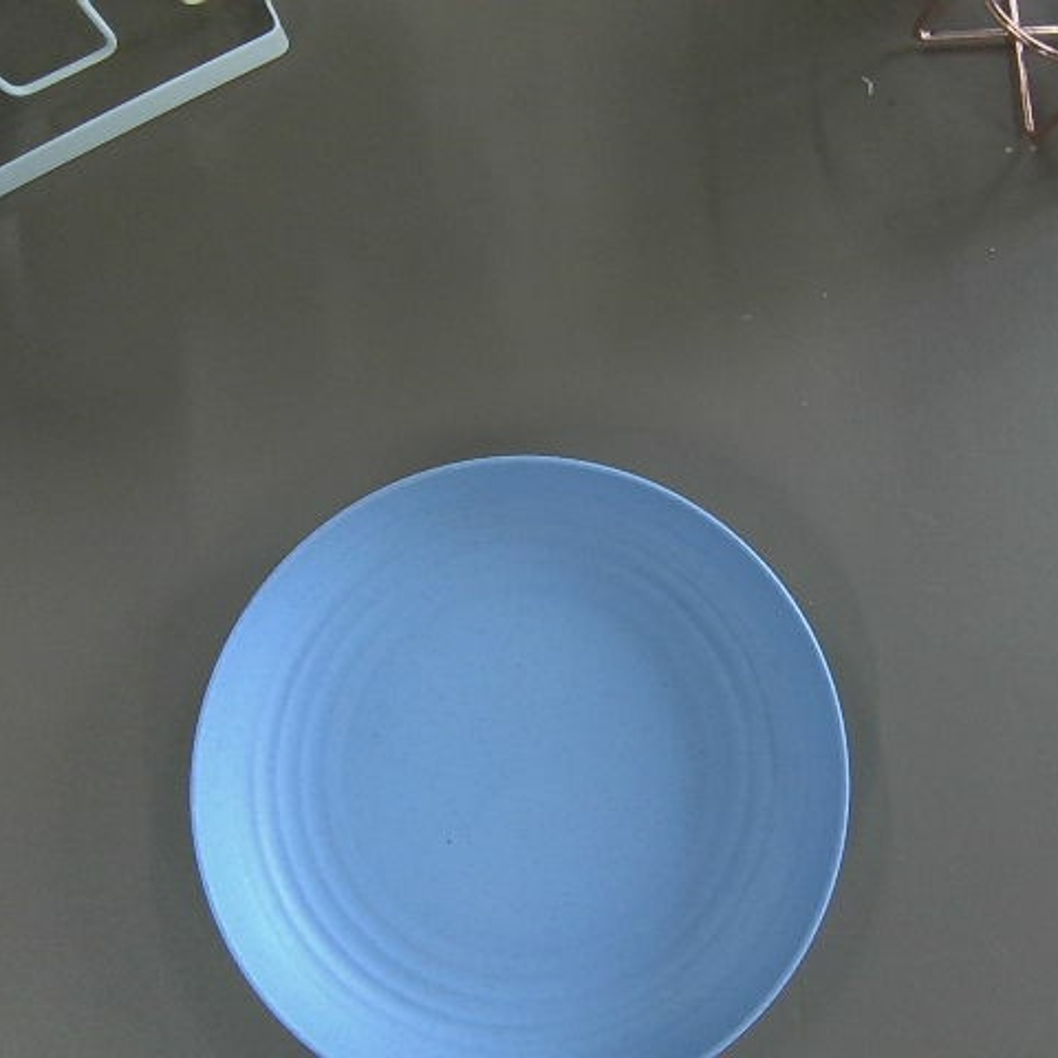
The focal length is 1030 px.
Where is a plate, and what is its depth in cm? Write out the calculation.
Pixel: (523, 759)
Endpoints: (192, 757), (849, 757)
Size in the image = 849 - 192 = 657 px
Actual size ≈ 22.7 cm
Distance from the camera = focal length * actual size / size in the image = 1030 * 22.7 / 657 = 35.6 cm
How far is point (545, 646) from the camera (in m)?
0.378
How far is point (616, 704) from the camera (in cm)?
37.8
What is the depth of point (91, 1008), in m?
0.364
